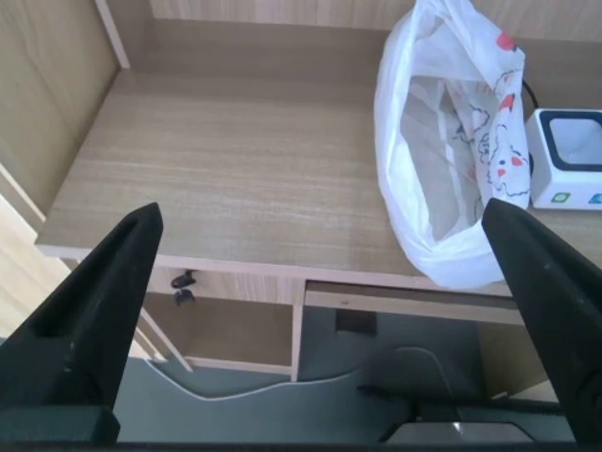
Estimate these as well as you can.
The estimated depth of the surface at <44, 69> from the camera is 0.470 m.
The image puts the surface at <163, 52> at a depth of 0.643 m.
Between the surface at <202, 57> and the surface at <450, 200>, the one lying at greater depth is the surface at <202, 57>.
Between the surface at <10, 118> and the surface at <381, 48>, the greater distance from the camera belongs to the surface at <381, 48>.
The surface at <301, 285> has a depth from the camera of 0.516 m.
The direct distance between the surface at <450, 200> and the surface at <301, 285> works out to 0.207 m.
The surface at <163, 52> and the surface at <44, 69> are 0.211 m apart.
